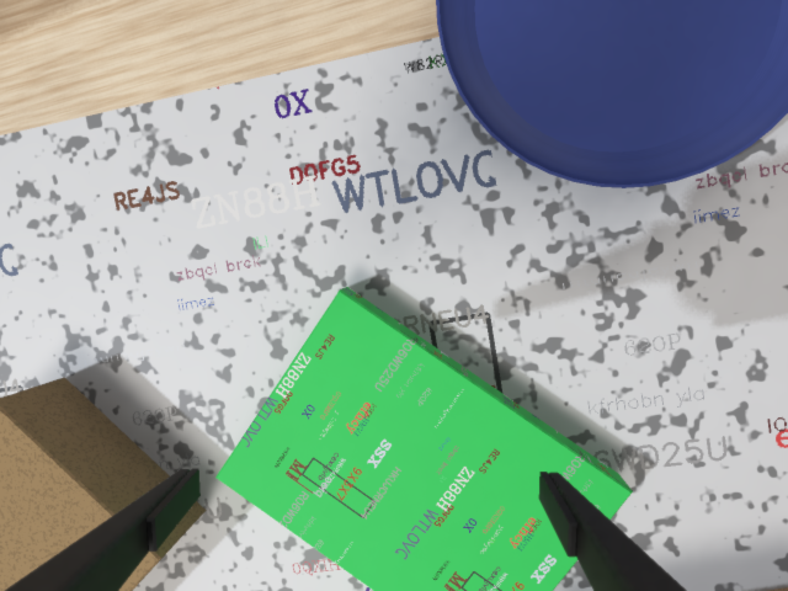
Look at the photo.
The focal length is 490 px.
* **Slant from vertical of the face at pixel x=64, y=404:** 0°
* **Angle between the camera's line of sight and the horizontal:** 82°
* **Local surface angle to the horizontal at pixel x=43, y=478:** 0°
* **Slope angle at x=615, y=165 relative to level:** 31°
